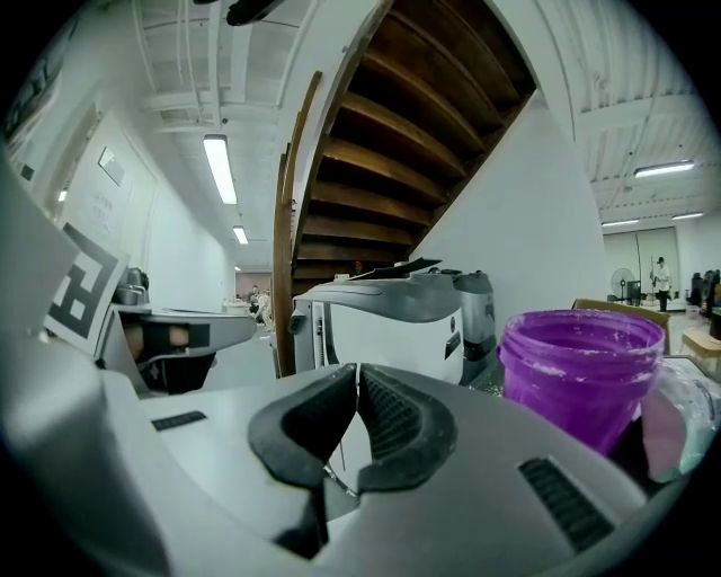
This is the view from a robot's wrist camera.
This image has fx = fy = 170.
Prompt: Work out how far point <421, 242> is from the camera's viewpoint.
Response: about 1670 mm

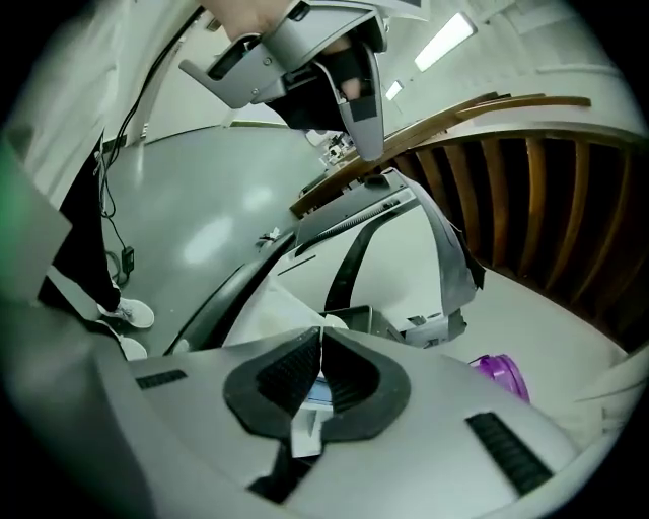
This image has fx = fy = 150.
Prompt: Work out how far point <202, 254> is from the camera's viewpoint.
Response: about 749 mm

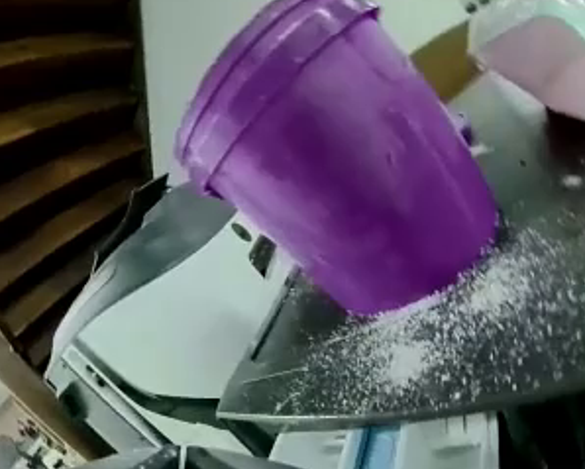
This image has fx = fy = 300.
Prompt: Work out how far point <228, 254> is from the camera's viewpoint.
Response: about 527 mm

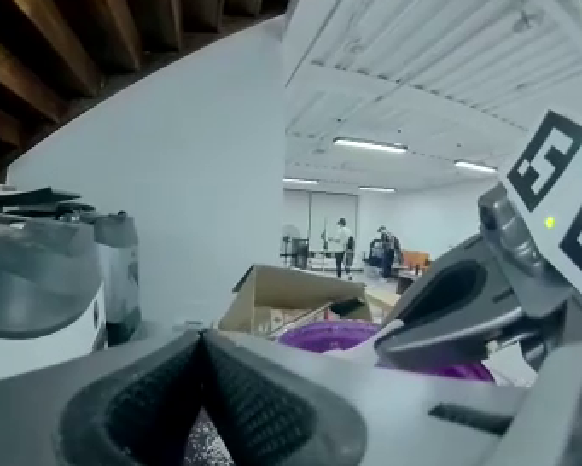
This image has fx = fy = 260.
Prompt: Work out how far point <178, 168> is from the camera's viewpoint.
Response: about 1275 mm

